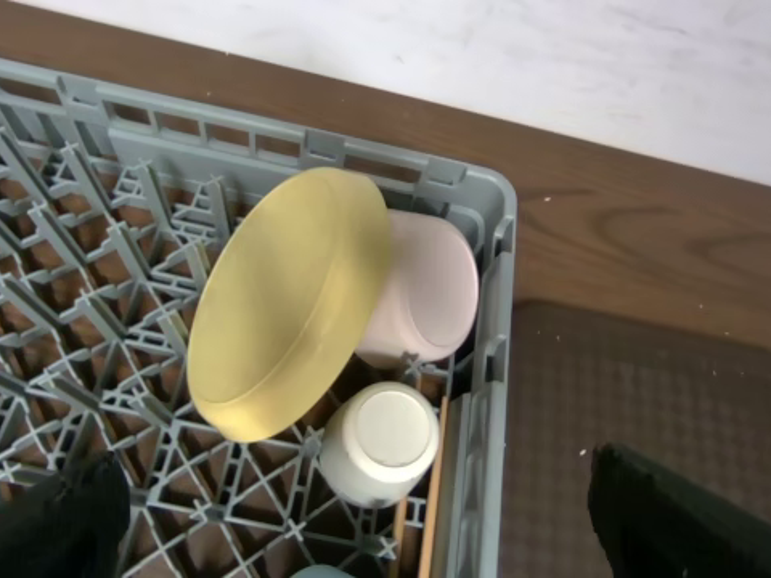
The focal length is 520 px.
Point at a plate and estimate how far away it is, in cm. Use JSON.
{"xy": [285, 305], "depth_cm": 28.5}
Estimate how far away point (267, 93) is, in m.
0.533
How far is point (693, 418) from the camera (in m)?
0.438
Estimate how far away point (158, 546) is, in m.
0.346
